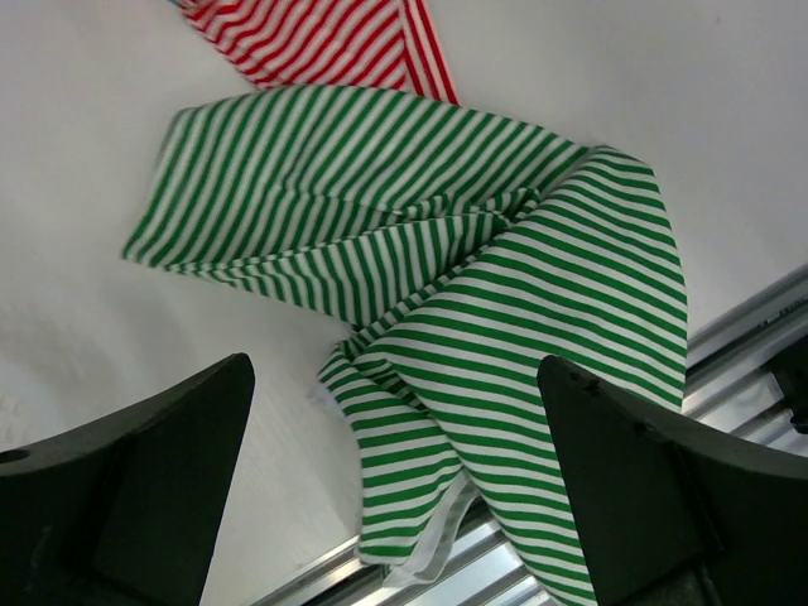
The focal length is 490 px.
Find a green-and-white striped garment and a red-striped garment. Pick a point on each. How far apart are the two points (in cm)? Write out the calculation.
Green-and-white striped garment: pixel (481, 245), depth ≈ 29.2 cm
Red-striped garment: pixel (360, 43), depth ≈ 29.3 cm
Difference across the image ≈ 14.1 cm
Depth difference = 29.3 - 29.2 = 0.1 cm
Straight-line distance = √(difference across the image² + depth difference²) = √(14.1² + 0.1²) = 14.1 cm
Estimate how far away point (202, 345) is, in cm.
31.0
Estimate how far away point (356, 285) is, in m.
0.30
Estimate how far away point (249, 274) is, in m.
0.29
